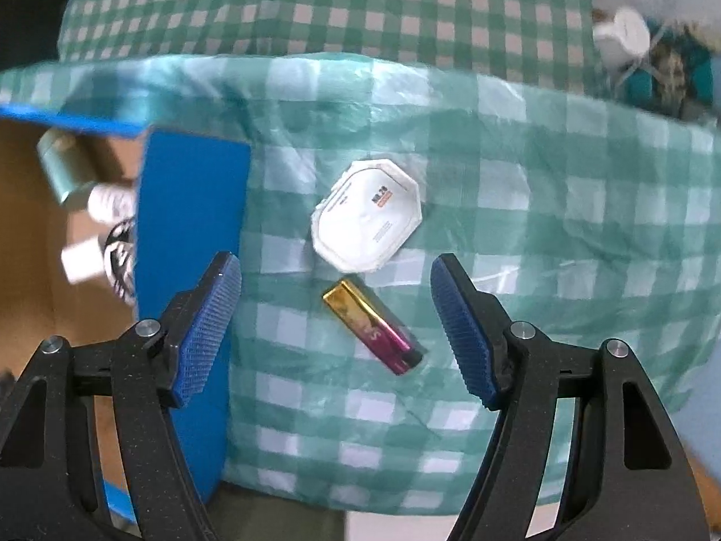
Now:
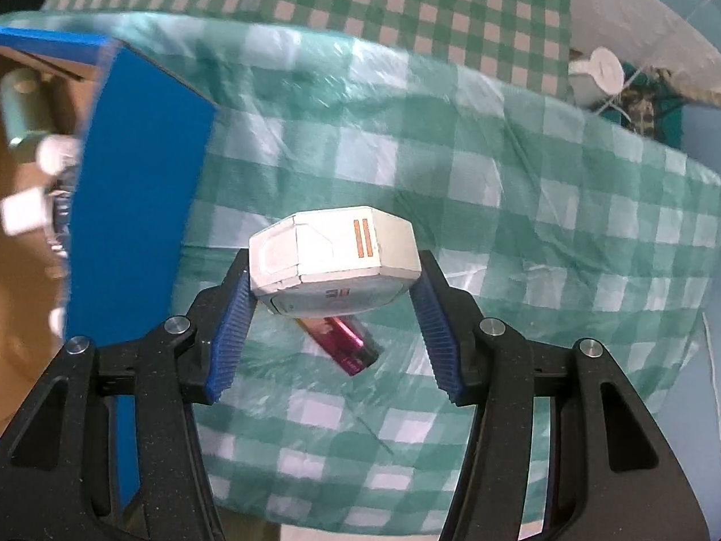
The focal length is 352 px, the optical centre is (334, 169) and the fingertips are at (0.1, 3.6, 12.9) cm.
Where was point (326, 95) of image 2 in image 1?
[353, 121]
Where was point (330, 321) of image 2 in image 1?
[378, 327]
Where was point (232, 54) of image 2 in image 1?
[258, 90]
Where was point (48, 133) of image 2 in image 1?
[94, 184]
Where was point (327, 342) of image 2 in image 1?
[376, 347]
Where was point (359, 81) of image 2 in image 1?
[383, 104]
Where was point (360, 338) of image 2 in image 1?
[405, 341]
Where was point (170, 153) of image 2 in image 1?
[214, 200]
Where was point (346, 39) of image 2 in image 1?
[365, 62]
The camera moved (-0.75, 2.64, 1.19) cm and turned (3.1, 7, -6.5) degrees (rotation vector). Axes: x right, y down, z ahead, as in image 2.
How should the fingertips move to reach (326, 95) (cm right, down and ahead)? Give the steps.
In image 1: (353, 121)
Lens distortion: small
Corrected for the turn = (353, 121) rotated by (-3.1, -7, 6.5) degrees = (314, 140)
Disparity in y = 140 − 95 = 45 px
Pixels from centre = 140 − 169 = -29 px
Depth = (focal length × move down − pixels from centre × move ahead) ÷ disparity = (352 × 2.64 − (-29) × 1.19) ÷ 45 = (929.28 − (-34.51)) ÷ 45 = 963.79 ÷ 45 = 21.4 cm
Right of the camera = (x − centre x) × depth ÷ focal length = (326 − 334) × 21.4 ÷ 352 = -0.5 cm
Down from the camera = (y − centre y) × depth ÷ focal length = (95 − 169) × 21.4 ÷ 352 = -4.5 cm
From the fingertips = (right, down, depth) − fingertips = (-0.5, -4.5, 21.4) − (0.1, 3.6, 12.9) = (-0.6, -8.1, 8.5) cm
If I closed now, would that point be between the fingertips? no
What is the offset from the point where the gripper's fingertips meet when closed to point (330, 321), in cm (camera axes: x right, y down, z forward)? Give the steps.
In image 1: (378, 327)
Lens distortion: too large to triangulate
Depth ≈ 19.1 cm
Right of the camera ≈ -0.2 cm
Down from the camera ≈ 8.8 cm
From the fingertips = (right, down, depth) − fingertips = (-0.2, 8.8, 19.1) − (0.1, 3.6, 12.9) = (-0.3, 5.2, 6.2) cm
If I closed now, would that point be between the fingertips? no
